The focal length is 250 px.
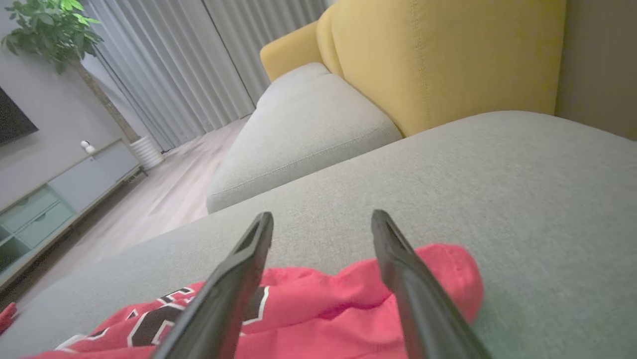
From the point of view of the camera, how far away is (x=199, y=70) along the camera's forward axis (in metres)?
3.333

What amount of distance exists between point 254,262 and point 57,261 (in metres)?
2.584

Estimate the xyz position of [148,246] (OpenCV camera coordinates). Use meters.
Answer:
(-0.316, 0.087, 0.448)

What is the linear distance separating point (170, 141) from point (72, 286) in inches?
156.76

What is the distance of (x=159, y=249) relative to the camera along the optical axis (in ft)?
1.341

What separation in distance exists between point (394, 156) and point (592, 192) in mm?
219

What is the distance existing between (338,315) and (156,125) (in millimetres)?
4439

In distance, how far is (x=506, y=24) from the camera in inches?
16.37

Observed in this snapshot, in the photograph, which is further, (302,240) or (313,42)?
(313,42)

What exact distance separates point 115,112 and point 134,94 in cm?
67.3

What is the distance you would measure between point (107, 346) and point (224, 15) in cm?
391.0

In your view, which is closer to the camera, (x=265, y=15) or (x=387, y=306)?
(x=387, y=306)

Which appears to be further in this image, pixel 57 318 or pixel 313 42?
pixel 313 42

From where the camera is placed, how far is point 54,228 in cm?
176.7

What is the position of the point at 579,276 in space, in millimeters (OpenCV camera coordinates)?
(176, 52, 157)

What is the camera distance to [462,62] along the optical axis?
0.445 meters

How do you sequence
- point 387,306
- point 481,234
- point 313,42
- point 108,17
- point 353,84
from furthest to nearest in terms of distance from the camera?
point 108,17, point 313,42, point 353,84, point 481,234, point 387,306

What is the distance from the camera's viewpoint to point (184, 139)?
149.55 inches

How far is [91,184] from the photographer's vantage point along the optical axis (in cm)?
216.7

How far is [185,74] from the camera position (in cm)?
333.5

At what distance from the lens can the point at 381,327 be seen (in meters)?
0.136

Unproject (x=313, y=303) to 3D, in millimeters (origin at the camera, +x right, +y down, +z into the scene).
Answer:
(-3, 68, 158)

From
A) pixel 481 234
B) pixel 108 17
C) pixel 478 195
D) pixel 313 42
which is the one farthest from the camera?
pixel 108 17
